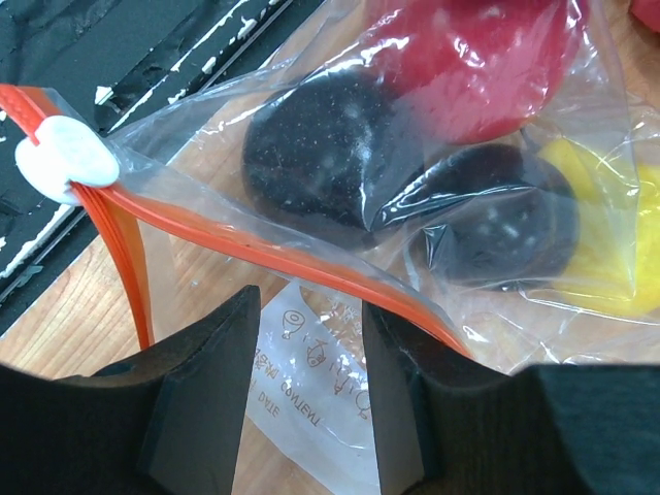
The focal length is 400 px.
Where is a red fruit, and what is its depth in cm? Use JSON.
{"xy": [477, 66], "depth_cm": 17.0}
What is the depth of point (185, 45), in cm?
16.2
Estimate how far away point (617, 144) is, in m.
0.22
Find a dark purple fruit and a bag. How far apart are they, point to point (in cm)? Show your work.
Dark purple fruit: at (331, 150), depth ≈ 17.1 cm
Bag: at (443, 164), depth ≈ 17.9 cm
Gap in the image plane ≈ 5.1 cm
Depth gap = 17.9 - 17.1 = 0.8 cm
Straight-line distance = sqrt(gap in the image plane^2 + depth gap^2) = sqrt(5.1^2 + 0.8^2) = 5.2 cm
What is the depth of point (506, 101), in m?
0.17
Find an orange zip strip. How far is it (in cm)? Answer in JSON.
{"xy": [106, 205], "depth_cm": 9.4}
